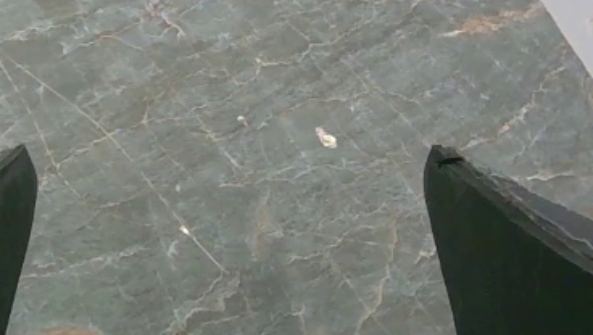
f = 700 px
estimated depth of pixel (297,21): 30.7 cm
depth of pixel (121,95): 26.1 cm
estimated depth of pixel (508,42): 34.0 cm
